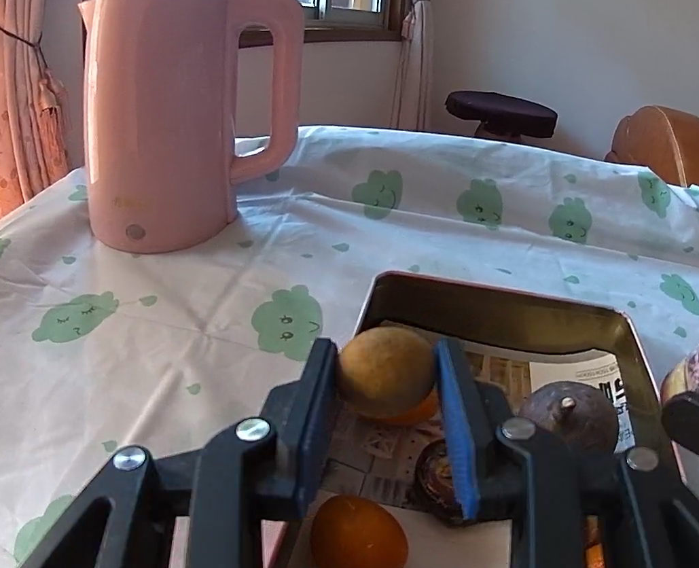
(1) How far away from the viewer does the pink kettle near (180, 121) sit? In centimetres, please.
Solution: 27.4 cm.
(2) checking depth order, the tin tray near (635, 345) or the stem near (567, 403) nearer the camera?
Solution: The stem.
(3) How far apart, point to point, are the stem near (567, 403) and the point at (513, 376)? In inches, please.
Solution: 3.0 in.
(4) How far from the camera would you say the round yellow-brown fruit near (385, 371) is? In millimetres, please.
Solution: 107 mm.
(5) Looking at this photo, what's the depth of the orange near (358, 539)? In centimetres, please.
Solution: 11.9 cm.
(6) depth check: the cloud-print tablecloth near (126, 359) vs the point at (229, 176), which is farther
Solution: The point at (229, 176).
